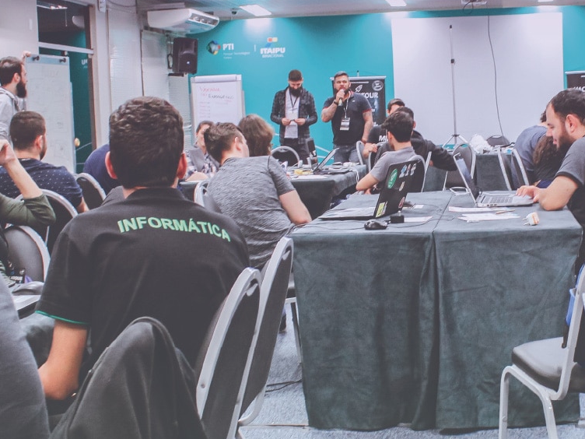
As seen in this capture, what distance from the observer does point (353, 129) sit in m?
8.23

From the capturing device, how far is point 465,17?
12.1 meters

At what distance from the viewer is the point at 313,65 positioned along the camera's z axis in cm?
1285

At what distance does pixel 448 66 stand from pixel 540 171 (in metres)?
7.96

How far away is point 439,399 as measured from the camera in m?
2.63

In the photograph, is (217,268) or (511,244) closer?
(217,268)

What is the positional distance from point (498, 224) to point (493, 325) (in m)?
0.37

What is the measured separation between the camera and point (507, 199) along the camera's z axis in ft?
11.4

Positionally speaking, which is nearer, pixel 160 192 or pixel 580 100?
pixel 160 192

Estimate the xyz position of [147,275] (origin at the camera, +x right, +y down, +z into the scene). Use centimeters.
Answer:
(-29, 11, 143)

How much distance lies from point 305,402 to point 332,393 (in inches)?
5.4

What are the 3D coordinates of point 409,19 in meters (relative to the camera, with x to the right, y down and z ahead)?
(1.99, -3.38, 12.17)

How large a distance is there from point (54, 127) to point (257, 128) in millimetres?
5775

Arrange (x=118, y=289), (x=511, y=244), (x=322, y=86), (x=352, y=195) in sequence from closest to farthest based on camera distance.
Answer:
(x=118, y=289)
(x=511, y=244)
(x=352, y=195)
(x=322, y=86)

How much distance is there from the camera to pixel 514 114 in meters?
12.0

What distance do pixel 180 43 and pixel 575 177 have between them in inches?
396

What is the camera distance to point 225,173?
11.5ft

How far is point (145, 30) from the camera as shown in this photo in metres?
11.8

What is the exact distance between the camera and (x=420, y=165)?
497cm

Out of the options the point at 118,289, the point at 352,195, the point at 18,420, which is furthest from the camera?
the point at 352,195

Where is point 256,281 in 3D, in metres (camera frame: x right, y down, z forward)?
(-0.07, 0.12, 1.42)

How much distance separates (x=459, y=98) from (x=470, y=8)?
1.74 meters

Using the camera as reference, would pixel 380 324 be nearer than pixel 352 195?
Yes
